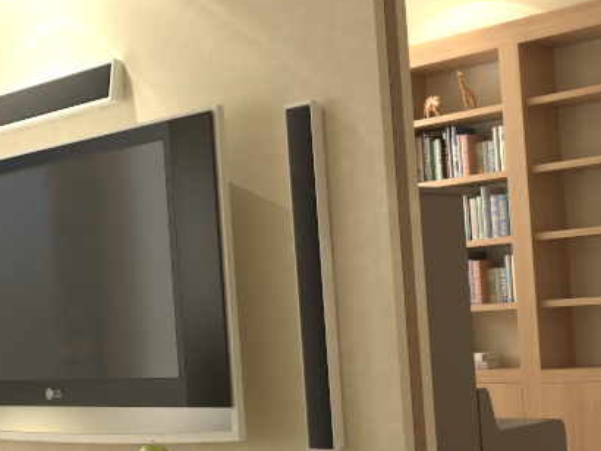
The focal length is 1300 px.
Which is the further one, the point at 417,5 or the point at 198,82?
the point at 417,5

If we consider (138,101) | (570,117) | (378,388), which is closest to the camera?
(378,388)

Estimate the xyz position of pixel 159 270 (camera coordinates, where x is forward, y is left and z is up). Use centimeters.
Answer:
(306, 33, -11)

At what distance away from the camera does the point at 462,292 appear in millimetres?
3364

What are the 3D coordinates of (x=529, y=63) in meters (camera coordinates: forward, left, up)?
(6.07, -1.01, 0.72)

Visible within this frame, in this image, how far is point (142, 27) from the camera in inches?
129

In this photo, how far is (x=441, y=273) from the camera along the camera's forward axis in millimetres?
3306

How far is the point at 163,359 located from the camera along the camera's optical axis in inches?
120

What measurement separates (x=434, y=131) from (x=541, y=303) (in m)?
1.13

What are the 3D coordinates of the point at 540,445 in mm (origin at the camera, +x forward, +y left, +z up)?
(3563, -636, -593)

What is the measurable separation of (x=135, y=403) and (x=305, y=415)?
482mm

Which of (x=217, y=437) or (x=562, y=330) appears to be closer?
(x=217, y=437)

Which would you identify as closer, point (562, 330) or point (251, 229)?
point (251, 229)

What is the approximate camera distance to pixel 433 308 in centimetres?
326

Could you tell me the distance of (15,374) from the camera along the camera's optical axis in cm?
344

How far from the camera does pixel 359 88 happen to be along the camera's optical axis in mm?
2815

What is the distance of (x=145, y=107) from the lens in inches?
128

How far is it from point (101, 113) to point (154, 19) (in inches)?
11.8

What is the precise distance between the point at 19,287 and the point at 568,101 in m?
3.28

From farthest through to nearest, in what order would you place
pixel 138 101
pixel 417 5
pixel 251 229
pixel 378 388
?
1. pixel 417 5
2. pixel 138 101
3. pixel 251 229
4. pixel 378 388

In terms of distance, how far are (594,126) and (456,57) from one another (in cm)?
69

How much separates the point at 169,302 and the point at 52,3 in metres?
0.98

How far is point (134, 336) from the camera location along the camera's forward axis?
3.12m
